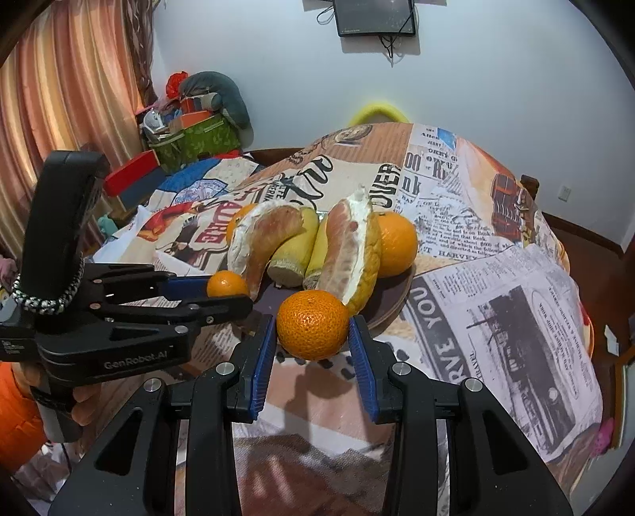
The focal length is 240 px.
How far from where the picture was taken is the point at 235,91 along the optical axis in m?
1.259

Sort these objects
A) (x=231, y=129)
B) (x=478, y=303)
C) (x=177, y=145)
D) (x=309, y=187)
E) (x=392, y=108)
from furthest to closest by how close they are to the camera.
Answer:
1. (x=231, y=129)
2. (x=177, y=145)
3. (x=392, y=108)
4. (x=309, y=187)
5. (x=478, y=303)

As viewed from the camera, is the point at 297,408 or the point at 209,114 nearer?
the point at 297,408

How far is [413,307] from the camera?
197 mm

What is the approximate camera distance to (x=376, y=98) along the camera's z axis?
1089mm

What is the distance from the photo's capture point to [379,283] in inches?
8.56

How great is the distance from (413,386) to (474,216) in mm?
316

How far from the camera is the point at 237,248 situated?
20.2 cm

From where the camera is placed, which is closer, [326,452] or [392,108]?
[326,452]

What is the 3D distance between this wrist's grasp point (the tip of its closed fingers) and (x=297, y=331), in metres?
0.020

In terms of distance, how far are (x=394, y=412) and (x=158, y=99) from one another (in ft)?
7.479

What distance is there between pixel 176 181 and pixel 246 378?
103.1 cm

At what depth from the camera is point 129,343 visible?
3.15 inches

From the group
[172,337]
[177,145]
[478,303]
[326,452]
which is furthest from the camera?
[177,145]

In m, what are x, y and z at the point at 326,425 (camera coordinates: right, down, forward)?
(0.011, 0.110, 0.139)

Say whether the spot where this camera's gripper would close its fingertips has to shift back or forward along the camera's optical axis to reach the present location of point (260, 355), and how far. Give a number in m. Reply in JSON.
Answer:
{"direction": "back", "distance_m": 0.040}

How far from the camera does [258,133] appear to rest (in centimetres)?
153.8

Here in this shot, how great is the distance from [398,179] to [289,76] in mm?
1278

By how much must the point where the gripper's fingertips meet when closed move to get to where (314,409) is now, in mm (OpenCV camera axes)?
(1, 65, 20)

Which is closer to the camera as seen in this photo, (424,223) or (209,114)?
(424,223)

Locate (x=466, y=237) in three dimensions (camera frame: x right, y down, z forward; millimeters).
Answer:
(200, -33, 269)

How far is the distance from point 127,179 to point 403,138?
3.507 feet

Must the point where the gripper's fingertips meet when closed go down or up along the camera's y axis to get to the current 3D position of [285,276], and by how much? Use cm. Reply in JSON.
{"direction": "up", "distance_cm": 2.4}

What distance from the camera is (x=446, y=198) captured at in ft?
1.118

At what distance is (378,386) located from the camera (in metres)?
0.072

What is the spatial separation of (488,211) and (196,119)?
1.600 m

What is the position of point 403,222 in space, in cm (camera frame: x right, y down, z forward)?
(7.9, -3.5, 19.9)
